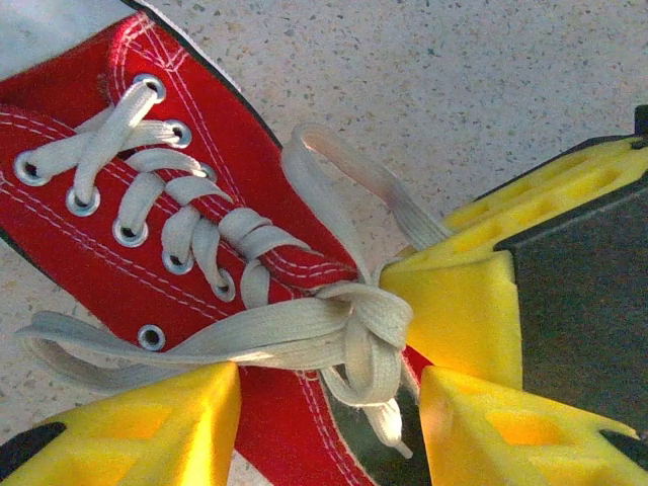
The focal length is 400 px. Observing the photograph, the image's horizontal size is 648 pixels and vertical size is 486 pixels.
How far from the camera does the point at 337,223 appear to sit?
0.101 m

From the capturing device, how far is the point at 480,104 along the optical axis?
0.200 metres

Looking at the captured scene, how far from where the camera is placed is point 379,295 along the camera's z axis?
87 mm

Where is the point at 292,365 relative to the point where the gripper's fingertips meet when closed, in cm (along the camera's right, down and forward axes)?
(-0.9, -0.5, 0.0)

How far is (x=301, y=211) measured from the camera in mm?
133

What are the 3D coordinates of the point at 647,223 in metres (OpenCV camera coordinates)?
(0.052, -0.003, 0.062)

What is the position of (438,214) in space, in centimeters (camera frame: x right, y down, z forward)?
(5.4, -1.3, 18.4)

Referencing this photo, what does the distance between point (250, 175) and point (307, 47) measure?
0.281 ft

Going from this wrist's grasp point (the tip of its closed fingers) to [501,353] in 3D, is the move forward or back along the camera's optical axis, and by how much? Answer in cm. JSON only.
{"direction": "back", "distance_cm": 1.9}

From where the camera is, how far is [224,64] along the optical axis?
170mm

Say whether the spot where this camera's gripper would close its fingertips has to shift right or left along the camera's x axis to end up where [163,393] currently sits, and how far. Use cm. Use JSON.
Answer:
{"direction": "left", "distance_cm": 3.2}

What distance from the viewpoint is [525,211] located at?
0.275ft

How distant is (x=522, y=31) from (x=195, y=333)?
0.758ft

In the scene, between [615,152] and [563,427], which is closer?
[563,427]

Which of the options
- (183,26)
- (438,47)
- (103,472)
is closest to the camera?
(103,472)

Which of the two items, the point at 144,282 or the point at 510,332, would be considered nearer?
the point at 510,332

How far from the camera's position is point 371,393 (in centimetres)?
9.1

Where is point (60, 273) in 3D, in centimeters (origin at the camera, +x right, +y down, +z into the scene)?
(-7.6, 0.9, 11.3)

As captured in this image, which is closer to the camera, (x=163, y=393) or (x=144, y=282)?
(x=163, y=393)

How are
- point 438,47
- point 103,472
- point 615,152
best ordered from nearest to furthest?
1. point 103,472
2. point 615,152
3. point 438,47

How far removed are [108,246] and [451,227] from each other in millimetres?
93

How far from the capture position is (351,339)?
0.300ft

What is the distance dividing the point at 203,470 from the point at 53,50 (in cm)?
11.9

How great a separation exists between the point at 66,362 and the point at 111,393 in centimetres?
1.6

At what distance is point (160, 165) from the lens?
0.111 m

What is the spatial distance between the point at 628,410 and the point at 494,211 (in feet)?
0.154

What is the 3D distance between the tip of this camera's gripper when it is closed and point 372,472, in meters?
0.031
